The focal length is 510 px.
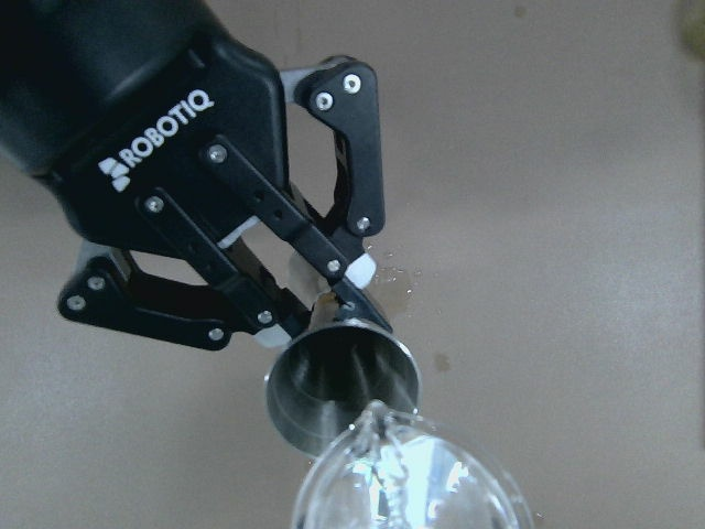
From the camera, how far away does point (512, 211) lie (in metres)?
0.34

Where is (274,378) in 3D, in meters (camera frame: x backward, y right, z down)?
(-0.153, -0.024, 0.035)

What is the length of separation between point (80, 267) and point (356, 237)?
0.309ft

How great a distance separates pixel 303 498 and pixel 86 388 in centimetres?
29.0

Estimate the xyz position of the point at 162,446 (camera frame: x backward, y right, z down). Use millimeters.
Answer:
(-369, -138, 133)

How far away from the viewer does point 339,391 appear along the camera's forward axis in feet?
0.57

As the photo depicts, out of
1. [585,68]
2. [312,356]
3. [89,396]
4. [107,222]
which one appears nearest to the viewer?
[107,222]

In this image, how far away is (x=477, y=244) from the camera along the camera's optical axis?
347mm

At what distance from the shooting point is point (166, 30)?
0.13 m

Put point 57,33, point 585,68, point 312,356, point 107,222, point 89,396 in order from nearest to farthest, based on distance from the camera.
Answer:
point 57,33 → point 107,222 → point 312,356 → point 585,68 → point 89,396

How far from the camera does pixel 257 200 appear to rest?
16.4 cm

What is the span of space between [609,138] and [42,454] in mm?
453

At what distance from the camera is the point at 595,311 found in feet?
1.17

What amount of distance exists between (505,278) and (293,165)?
163 millimetres

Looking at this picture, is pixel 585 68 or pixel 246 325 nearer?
pixel 246 325

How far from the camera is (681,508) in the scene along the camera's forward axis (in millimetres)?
383

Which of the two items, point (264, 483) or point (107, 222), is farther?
point (264, 483)

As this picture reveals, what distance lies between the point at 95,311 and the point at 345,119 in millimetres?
106

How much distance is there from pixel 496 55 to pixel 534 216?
108 mm

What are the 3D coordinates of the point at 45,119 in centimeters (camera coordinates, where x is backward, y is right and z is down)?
(-13.2, -8.0, -3.7)

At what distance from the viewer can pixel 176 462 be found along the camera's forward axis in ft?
1.22

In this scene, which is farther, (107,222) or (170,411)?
(170,411)

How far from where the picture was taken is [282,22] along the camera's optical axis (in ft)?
1.05
